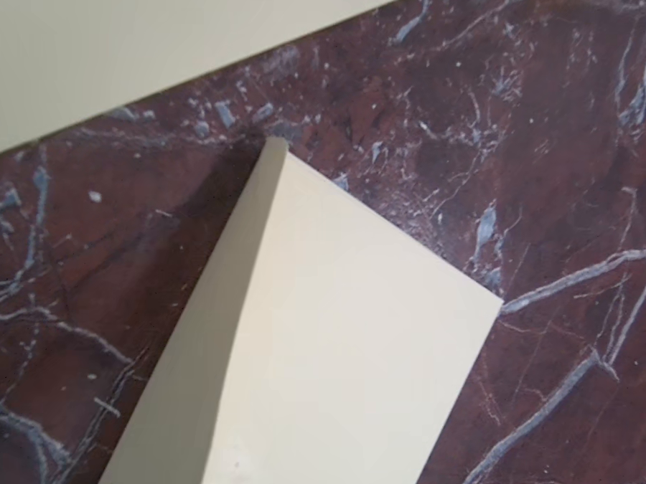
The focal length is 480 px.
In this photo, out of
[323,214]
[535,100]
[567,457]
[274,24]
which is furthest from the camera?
[567,457]

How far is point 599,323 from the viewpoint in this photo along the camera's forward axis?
0.222 meters

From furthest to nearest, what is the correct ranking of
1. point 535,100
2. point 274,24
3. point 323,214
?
point 535,100
point 274,24
point 323,214

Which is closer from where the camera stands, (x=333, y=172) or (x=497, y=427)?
(x=333, y=172)

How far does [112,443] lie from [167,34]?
114 millimetres

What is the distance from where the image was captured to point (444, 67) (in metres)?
0.178

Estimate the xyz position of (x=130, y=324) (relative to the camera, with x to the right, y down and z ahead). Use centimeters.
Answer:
(-5.8, 2.3, 13.8)

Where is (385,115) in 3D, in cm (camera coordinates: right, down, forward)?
(2.0, -3.9, 16.9)

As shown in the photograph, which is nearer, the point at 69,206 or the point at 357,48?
the point at 69,206

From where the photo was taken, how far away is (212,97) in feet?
0.472

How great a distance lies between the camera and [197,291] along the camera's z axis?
0.465ft

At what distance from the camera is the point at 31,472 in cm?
12.8

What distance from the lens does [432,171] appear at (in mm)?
179

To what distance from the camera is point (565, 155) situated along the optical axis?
0.205 meters

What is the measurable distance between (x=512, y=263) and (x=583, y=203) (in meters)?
0.041

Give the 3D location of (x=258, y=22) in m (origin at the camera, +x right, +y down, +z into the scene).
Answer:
(-0.020, -0.061, 0.148)

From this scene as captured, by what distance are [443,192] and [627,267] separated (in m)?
0.102

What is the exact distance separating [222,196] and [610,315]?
7.03 inches

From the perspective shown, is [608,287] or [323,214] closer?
[323,214]

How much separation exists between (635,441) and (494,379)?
0.311 ft

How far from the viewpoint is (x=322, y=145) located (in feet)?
0.524

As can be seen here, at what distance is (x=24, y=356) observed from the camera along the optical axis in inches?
4.96

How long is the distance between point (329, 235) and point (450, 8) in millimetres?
101
